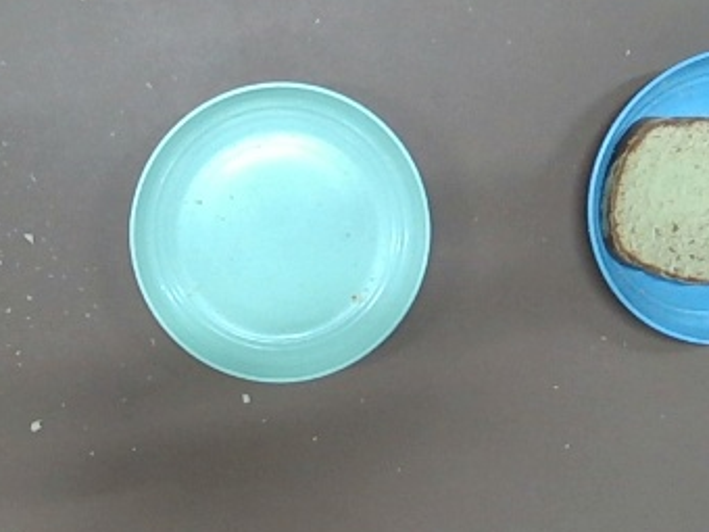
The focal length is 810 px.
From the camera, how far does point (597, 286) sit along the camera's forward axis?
0.592 meters

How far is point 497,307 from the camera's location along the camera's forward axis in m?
0.583

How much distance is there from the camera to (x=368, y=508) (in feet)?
1.930

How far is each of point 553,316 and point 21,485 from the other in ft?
1.307

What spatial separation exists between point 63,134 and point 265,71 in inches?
5.58

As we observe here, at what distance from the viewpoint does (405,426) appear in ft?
1.918

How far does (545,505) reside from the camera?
23.90 inches

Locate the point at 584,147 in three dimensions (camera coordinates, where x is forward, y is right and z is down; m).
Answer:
(0.579, 0.155, -0.080)

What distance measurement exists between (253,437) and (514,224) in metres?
0.235

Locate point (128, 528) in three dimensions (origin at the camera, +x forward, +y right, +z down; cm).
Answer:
(56.5, -16.5, 19.2)

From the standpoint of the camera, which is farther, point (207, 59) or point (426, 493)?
point (426, 493)

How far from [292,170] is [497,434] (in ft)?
0.789

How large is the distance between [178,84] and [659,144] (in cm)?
32.0

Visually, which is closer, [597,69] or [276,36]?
[276,36]

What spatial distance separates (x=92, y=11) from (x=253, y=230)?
17.8cm

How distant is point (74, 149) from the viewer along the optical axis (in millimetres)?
528

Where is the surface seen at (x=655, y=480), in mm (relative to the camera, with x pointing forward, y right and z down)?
(616, 219, 158)

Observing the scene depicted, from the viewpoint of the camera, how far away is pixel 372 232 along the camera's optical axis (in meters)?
0.557

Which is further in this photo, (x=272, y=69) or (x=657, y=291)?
(x=657, y=291)

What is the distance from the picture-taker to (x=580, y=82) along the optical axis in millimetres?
573

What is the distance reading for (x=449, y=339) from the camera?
0.581m
